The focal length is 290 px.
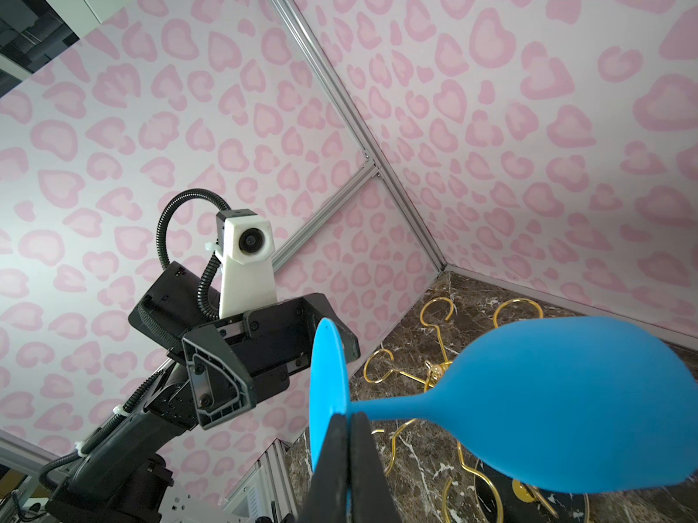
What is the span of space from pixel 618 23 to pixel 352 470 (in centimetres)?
47.1

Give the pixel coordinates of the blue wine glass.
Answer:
(565, 408)

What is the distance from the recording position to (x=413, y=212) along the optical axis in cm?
89.7

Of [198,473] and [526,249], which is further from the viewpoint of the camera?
[198,473]

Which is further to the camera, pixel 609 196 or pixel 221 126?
pixel 221 126

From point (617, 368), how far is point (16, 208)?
885mm

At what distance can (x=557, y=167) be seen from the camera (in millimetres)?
469

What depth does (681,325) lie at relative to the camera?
489 mm

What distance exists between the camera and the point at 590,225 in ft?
1.61

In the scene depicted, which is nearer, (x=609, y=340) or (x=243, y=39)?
(x=609, y=340)

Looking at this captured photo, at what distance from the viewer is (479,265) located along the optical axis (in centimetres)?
84.0

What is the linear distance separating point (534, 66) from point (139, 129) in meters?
0.73

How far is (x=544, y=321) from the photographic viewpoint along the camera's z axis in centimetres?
15.3

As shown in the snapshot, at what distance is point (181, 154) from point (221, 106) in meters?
0.14

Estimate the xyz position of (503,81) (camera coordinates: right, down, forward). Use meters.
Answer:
(0.232, -0.254, 0.445)

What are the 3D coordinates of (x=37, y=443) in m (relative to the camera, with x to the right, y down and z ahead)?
(-0.695, 0.378, 0.639)

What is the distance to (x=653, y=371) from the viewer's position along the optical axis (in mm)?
126

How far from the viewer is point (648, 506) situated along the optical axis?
0.38 meters
